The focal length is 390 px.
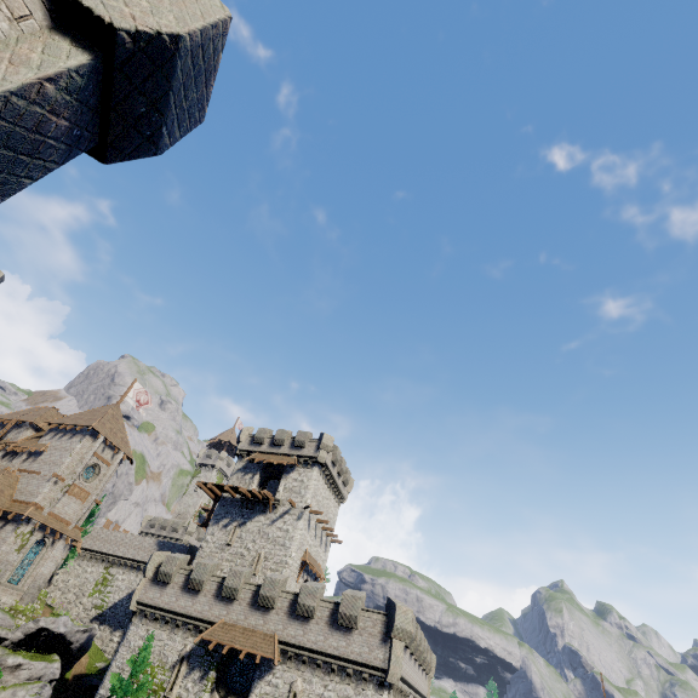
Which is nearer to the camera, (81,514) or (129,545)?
(81,514)

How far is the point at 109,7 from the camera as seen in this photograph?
312 centimetres

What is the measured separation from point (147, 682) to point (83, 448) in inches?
934

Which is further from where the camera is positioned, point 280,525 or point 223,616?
point 280,525

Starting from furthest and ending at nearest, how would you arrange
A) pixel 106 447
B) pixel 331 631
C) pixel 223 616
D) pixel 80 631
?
1. pixel 106 447
2. pixel 80 631
3. pixel 223 616
4. pixel 331 631

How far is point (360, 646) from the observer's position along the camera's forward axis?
24.6 metres

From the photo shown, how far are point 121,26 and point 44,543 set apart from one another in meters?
46.8

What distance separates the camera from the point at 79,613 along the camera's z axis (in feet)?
141

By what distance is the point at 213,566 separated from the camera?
30.0 meters

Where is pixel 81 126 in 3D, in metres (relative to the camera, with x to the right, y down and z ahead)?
(-2.42, -2.00, 3.41)

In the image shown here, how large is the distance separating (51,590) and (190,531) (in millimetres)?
24119

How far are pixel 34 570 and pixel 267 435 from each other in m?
23.6

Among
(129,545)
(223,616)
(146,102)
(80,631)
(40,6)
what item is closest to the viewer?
(40,6)

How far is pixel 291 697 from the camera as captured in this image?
23.8 m

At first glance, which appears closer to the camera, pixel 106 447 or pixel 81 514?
pixel 81 514

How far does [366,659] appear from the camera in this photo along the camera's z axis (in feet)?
79.0

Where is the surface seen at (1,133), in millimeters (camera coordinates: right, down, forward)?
(-2447, -1508, 2648)

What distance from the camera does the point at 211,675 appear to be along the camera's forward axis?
25.4 metres

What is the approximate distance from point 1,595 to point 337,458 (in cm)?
3132

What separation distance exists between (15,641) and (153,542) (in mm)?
16774

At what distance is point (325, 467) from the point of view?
41.6 m

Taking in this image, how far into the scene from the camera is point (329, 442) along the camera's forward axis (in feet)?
138

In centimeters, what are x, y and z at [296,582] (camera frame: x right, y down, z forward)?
(-501, 2147, 3570)
